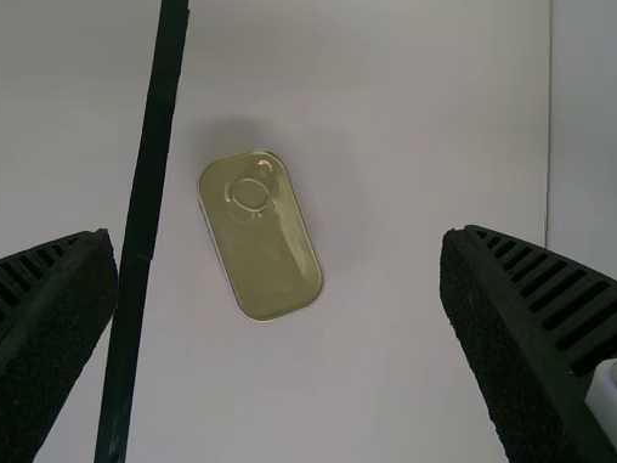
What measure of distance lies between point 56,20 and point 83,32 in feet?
0.060

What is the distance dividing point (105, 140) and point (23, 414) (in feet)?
0.882

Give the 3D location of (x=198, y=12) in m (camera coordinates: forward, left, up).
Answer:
(0.336, 0.079, 0.157)

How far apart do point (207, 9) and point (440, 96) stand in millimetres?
190

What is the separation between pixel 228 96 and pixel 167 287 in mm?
139

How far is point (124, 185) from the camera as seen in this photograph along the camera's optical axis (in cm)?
31.5

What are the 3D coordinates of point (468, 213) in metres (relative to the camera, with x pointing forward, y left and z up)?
(0.373, -0.125, 0.014)

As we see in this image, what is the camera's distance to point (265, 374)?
0.326 m

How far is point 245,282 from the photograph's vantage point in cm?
28.1

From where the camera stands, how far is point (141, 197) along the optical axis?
0.317 m

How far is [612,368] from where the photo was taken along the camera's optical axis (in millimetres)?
63

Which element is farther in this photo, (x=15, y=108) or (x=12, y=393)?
(x=15, y=108)

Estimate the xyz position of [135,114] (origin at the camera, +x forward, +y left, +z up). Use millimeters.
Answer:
(320, 117, 79)

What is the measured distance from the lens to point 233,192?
284 millimetres

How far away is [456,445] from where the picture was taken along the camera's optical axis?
1.160 feet

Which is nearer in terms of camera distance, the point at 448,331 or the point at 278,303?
the point at 278,303

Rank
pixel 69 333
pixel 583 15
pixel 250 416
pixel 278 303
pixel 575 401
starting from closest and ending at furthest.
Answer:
pixel 575 401 → pixel 69 333 → pixel 278 303 → pixel 250 416 → pixel 583 15

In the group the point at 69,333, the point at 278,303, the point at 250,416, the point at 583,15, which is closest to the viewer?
the point at 69,333

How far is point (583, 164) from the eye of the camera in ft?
1.186

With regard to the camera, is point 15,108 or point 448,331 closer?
point 15,108

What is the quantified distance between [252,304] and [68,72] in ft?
0.648

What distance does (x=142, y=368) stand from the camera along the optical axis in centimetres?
30.8

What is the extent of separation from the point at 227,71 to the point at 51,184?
140mm
